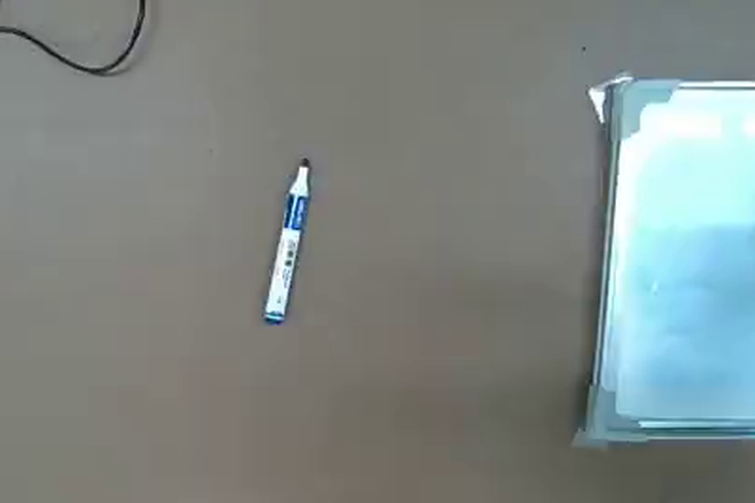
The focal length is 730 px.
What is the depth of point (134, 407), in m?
0.637
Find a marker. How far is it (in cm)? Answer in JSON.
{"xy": [300, 193], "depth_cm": 59.4}
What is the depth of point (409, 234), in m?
0.608
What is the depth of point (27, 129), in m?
0.597
